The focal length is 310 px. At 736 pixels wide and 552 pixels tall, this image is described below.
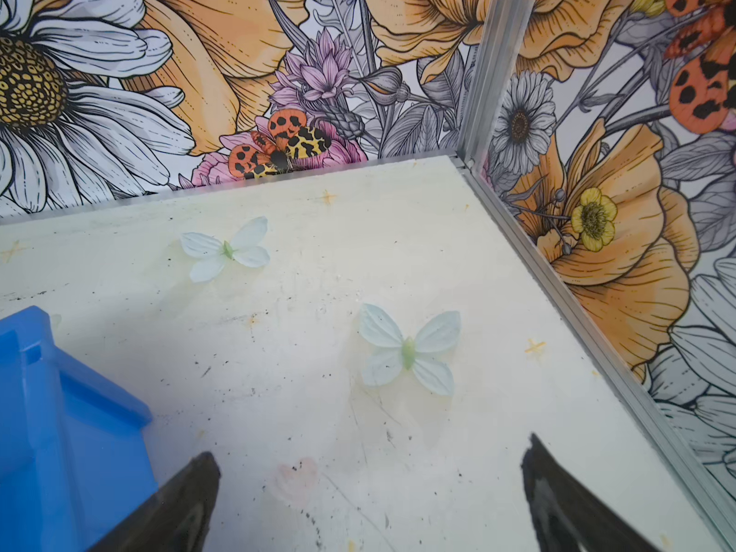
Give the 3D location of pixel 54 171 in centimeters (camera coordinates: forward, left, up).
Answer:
(41.1, 40.7, 12.7)

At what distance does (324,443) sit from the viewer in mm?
247

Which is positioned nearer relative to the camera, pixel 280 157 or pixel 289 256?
pixel 289 256

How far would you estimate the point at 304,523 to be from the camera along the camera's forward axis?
21.5 cm

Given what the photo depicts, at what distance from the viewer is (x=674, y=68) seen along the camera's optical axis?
0.258 m

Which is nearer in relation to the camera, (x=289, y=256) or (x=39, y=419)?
(x=39, y=419)

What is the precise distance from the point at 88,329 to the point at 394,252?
0.326 meters

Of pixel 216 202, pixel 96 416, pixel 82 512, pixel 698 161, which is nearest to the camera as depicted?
pixel 82 512

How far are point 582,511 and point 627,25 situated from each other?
391 millimetres

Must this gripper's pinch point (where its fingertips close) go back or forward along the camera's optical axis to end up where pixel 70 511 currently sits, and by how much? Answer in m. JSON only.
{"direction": "forward", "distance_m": 0.042}

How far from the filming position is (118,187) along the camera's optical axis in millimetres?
448

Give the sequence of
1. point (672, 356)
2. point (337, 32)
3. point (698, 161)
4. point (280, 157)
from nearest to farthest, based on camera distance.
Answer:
point (698, 161) < point (672, 356) < point (337, 32) < point (280, 157)

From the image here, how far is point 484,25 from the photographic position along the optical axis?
1.394 ft

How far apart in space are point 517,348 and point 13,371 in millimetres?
370

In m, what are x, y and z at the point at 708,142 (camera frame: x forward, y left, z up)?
(0.243, -0.266, 0.097)

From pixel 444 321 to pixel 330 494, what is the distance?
17.8 centimetres

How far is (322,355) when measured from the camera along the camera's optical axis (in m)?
0.293

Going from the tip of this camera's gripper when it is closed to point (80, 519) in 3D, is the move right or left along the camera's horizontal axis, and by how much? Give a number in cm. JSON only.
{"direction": "left", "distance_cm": 12.9}

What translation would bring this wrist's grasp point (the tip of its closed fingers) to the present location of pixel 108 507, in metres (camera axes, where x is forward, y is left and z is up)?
(0.078, 0.146, -0.067)

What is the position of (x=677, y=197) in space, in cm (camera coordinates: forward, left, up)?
(26.8, -26.9, 6.4)

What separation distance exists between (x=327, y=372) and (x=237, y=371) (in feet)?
0.271

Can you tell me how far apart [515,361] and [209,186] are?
1.532ft

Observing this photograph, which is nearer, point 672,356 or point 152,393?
point 152,393

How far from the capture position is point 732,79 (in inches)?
8.91

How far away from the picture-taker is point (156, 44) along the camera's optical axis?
350mm

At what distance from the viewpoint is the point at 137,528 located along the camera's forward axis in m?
0.063

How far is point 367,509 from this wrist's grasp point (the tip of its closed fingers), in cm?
16.6
